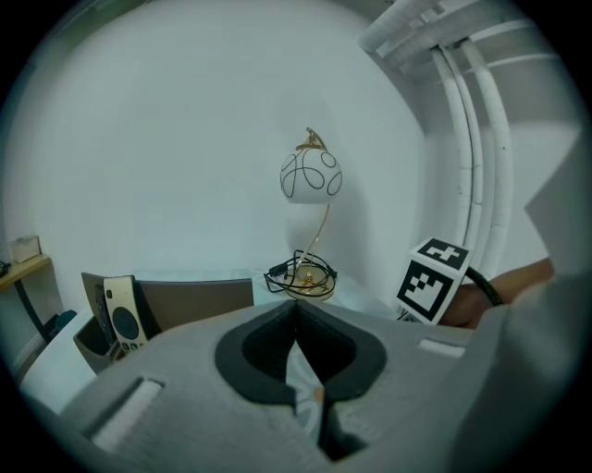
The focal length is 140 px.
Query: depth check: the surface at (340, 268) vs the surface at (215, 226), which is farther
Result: The surface at (340, 268).
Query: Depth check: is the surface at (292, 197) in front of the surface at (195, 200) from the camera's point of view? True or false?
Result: True.
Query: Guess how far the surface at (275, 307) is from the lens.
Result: 9.3 cm.
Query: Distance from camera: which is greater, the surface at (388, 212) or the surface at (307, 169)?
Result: The surface at (388, 212).
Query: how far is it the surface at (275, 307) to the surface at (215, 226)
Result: 43.3 cm.
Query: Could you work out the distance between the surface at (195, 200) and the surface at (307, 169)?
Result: 38.8 cm.
